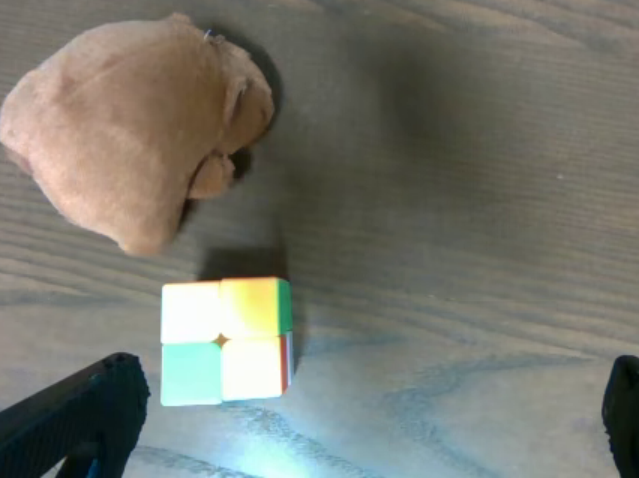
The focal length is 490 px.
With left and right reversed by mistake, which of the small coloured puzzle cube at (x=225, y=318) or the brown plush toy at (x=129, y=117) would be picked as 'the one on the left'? the small coloured puzzle cube
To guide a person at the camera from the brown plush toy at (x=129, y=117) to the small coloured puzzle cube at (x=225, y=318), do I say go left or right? right
